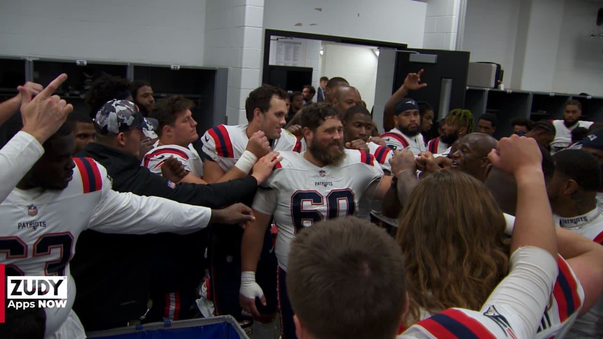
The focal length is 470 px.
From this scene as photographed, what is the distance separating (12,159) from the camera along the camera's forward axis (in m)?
1.32

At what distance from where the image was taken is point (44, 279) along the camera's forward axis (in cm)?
160

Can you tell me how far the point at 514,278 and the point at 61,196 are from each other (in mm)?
1453

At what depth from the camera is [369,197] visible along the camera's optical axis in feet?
9.12

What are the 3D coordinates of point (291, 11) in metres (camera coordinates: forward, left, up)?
(6.42, 0.14, 2.17)

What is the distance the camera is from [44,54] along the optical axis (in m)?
5.38

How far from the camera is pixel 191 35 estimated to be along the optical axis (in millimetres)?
6266

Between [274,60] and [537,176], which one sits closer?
[537,176]

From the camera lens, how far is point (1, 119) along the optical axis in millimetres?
1851

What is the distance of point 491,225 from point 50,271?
57.8 inches

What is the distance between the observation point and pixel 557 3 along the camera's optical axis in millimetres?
8656

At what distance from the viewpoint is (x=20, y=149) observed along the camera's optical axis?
1.34m

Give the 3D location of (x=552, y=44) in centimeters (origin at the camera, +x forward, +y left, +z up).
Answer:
(876, -470, 234)

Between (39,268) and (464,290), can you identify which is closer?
(464,290)

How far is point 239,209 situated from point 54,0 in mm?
4538

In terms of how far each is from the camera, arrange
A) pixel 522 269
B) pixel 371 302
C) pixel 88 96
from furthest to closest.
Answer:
pixel 88 96, pixel 522 269, pixel 371 302

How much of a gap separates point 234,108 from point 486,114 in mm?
3206

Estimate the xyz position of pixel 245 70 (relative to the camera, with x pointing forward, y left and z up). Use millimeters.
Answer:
(5555, 662, 1176)

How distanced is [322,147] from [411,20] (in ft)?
18.3

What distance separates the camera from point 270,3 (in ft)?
20.6

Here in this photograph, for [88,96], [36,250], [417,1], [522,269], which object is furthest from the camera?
[417,1]

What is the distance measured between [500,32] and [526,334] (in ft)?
28.1

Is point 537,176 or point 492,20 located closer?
point 537,176
